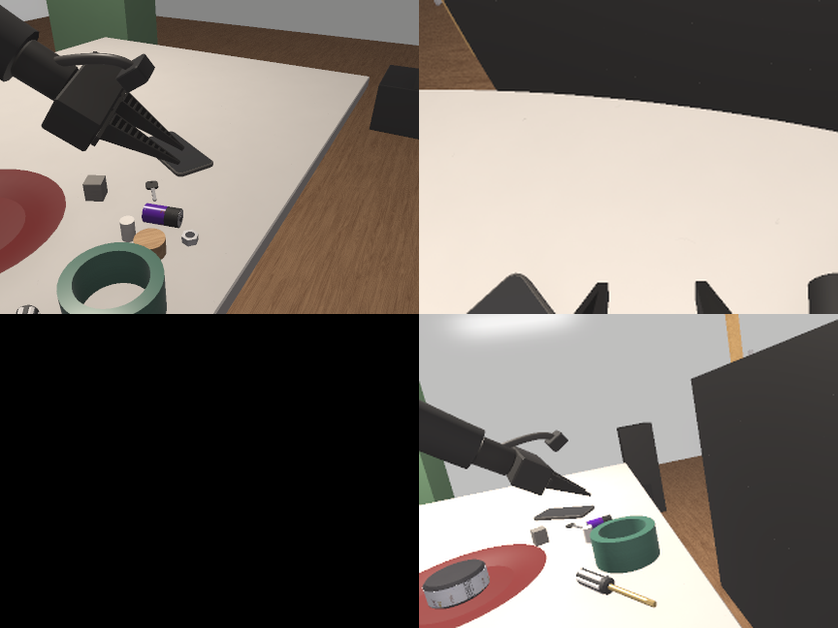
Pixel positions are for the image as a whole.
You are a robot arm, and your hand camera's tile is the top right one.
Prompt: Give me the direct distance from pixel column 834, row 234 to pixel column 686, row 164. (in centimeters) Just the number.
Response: 9.5

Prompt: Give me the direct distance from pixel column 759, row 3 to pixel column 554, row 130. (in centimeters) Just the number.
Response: 42.0

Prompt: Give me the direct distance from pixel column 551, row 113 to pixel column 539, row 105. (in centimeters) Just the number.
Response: 1.7

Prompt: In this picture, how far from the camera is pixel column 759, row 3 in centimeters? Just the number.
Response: 53.1

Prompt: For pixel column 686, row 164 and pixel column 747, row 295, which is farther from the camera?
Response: pixel column 686, row 164

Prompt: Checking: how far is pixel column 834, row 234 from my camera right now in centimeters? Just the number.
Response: 17.5

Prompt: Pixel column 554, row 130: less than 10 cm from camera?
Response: No.

